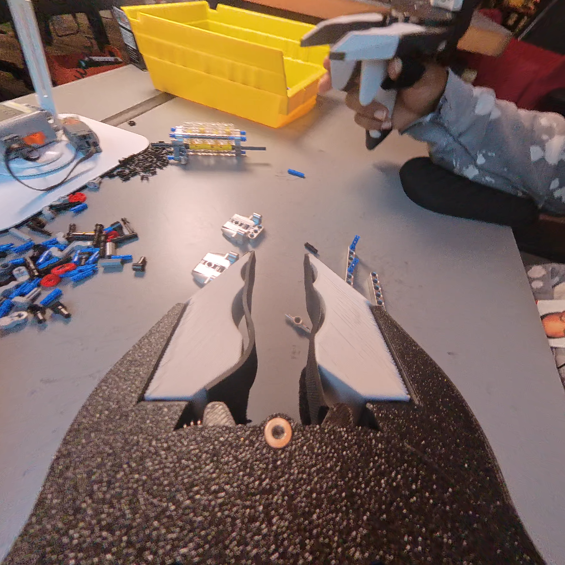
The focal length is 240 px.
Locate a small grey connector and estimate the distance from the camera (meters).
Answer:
(297,321), 0.201 meters

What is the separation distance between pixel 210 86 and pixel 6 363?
462 mm

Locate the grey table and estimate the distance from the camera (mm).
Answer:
(336, 198), 314 mm

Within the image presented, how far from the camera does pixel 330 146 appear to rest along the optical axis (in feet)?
1.307

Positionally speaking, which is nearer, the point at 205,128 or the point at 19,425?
the point at 19,425

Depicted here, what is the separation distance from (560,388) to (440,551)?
256mm

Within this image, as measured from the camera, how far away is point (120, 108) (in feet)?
1.298

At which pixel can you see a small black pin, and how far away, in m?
(311, 247), 0.251 m

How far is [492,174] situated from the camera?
323mm

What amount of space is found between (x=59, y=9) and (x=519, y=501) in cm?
237.9

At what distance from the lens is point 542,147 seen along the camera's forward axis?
288 mm

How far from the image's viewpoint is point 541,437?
0.170 metres

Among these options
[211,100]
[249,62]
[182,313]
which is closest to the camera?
[182,313]

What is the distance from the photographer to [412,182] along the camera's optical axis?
0.332 metres

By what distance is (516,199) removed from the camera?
12.80 inches

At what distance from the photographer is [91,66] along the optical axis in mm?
1507

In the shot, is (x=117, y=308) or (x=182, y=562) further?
(x=117, y=308)

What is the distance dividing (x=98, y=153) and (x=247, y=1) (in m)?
0.528

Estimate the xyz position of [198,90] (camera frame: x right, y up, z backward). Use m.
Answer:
(-0.149, 0.339, -0.418)

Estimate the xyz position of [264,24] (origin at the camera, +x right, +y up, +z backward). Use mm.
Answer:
(-36, 509, -468)
